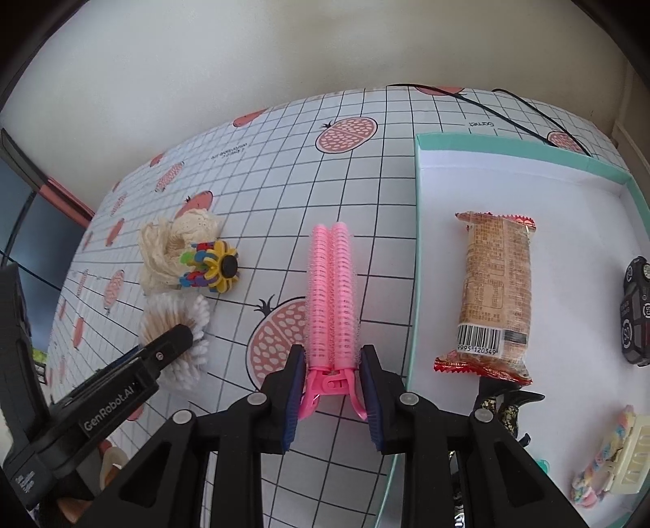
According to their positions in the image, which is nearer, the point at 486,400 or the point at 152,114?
the point at 486,400

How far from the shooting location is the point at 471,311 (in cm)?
10.3

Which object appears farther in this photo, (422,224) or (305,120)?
(305,120)

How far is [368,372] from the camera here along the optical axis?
0.096m

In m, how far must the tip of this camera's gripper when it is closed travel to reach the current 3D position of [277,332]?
0.048

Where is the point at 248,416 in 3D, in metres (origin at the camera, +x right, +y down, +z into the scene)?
(-0.025, 0.041, 0.068)

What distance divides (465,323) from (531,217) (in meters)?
0.107

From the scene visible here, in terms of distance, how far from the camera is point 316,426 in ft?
0.426

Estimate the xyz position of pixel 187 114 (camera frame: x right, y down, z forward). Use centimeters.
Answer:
(-32.3, -39.0, 39.8)

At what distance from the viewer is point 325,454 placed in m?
0.121

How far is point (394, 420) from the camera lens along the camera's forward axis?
0.071m

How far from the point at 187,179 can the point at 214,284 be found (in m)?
0.250

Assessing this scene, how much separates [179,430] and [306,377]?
68 millimetres

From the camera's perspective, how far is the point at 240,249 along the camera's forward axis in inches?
8.00

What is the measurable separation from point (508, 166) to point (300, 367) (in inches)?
8.13

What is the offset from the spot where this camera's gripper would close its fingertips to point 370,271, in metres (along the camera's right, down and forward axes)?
(0.025, -0.046, 0.029)

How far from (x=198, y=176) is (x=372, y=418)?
0.360 m

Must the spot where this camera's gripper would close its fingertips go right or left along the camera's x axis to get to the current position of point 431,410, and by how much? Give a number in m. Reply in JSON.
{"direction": "right", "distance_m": 0.032}

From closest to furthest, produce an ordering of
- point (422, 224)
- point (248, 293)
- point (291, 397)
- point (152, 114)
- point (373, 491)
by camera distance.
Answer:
point (291, 397) < point (373, 491) < point (422, 224) < point (248, 293) < point (152, 114)

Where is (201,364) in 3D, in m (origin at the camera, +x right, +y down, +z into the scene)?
(-0.097, 0.059, 0.166)

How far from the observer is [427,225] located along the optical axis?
0.501 feet

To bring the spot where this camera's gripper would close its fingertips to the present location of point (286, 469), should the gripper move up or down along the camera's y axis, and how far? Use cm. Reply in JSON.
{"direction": "down", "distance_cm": 7.7}

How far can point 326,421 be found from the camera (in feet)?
0.425

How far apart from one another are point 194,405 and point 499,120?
397mm

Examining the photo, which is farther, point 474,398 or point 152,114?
point 152,114

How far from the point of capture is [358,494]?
10.6 cm

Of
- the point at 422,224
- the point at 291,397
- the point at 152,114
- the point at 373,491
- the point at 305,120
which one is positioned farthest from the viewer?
the point at 152,114
